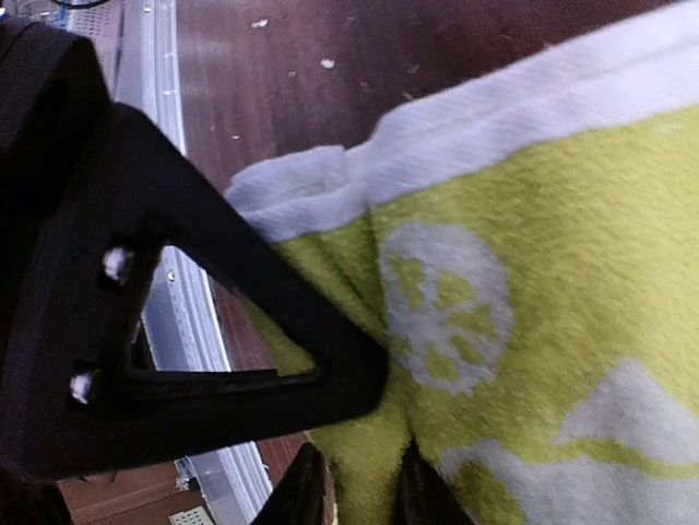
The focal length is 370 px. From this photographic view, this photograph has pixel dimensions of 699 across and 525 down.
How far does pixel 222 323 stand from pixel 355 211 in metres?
0.169

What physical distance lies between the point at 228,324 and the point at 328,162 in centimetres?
15.4

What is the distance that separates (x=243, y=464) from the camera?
26.0 centimetres

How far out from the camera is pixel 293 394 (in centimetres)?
7.0

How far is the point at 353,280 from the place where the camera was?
76mm

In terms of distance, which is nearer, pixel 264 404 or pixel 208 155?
pixel 264 404

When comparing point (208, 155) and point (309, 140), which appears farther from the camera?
point (208, 155)

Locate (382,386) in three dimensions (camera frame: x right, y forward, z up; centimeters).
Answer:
(0.7, 8.3, -2.9)

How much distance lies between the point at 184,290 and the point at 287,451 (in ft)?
0.505

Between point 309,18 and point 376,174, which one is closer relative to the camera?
point 376,174

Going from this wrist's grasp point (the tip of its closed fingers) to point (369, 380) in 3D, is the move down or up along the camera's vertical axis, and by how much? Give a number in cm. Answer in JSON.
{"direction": "up", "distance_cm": 2.8}

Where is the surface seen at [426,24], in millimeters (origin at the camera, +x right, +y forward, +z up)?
(15, 67, 50)

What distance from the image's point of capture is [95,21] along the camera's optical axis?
469 millimetres

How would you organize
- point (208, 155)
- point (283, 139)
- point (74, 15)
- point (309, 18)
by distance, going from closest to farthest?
point (309, 18), point (283, 139), point (208, 155), point (74, 15)

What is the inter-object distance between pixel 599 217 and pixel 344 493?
0.081 meters

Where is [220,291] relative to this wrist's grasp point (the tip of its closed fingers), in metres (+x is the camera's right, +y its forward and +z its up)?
(-0.079, 0.110, 0.037)

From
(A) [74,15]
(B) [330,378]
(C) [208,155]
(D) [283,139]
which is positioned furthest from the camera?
(A) [74,15]

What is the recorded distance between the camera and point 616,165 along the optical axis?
0.132 ft

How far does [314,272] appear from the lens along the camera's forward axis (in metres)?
0.076

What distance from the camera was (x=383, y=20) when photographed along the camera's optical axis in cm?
7.6

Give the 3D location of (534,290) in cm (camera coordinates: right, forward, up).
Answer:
(2.7, 5.1, -0.4)

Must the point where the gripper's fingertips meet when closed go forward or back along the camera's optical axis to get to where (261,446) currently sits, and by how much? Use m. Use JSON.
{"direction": "forward", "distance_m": 0.119}

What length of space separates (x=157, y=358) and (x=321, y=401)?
0.632m

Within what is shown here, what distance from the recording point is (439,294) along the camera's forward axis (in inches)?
2.41

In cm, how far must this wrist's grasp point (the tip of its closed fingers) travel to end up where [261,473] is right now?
18.0

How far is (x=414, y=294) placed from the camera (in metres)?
0.064

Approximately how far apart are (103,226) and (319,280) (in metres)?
0.043
